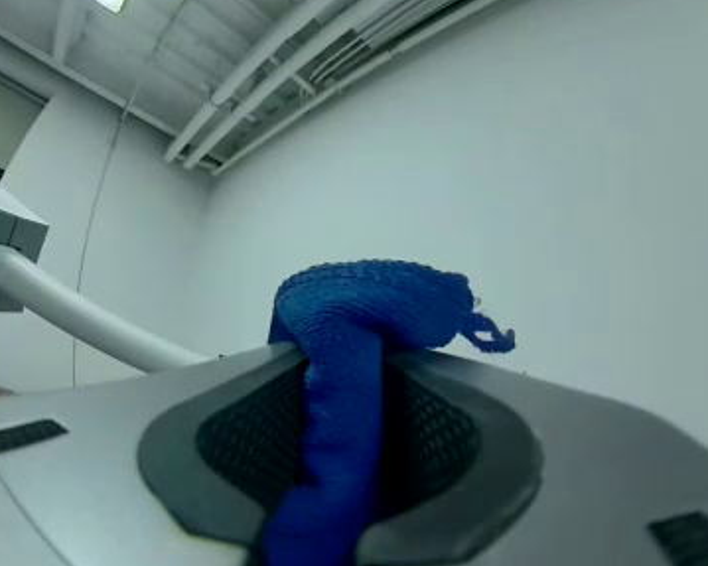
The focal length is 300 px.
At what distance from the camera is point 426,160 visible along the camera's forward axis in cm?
98.5

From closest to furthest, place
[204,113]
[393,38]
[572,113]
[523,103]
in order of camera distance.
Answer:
[572,113], [523,103], [393,38], [204,113]

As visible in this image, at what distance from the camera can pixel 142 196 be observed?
1.94 meters

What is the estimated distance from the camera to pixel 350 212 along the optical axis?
1.19 m

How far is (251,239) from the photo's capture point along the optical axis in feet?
5.54

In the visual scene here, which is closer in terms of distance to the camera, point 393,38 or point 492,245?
point 492,245

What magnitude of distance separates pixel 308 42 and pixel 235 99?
0.78 metres

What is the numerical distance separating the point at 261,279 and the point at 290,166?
0.67 m

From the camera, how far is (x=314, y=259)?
1279 millimetres

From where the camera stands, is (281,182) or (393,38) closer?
(393,38)

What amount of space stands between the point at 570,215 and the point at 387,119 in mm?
866

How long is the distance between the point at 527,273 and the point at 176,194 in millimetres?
2483

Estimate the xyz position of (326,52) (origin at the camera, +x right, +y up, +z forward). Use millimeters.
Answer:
(-153, 1222, 1268)

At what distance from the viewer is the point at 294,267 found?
1355 mm

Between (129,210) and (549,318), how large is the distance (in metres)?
2.52

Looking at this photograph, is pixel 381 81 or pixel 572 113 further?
pixel 381 81

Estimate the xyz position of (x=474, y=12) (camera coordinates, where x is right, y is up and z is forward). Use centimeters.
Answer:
(56.6, 117.2, 91.4)

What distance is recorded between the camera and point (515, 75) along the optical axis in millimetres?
778

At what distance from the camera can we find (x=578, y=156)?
2.094 feet

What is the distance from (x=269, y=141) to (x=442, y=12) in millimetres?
1418

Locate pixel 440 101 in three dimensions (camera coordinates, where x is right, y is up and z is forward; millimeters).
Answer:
(349, 691, 982)

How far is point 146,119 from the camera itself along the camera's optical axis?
1798mm

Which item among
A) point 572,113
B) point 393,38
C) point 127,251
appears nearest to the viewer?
point 572,113
